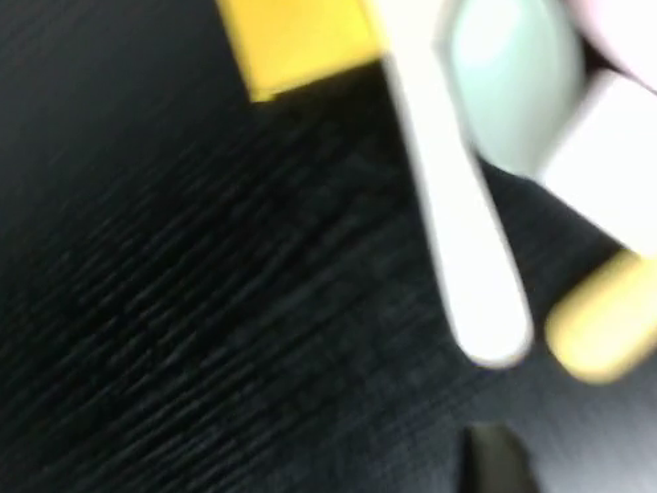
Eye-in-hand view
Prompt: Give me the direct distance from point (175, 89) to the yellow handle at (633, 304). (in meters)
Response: 0.152 m.

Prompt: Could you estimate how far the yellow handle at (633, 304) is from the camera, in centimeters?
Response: 24.2 cm.

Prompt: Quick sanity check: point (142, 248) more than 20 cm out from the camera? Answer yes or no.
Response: Yes.

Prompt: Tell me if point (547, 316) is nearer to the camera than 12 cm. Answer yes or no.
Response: No.

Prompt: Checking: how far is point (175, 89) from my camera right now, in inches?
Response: 9.7 in.

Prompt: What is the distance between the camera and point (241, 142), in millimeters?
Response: 247 mm.

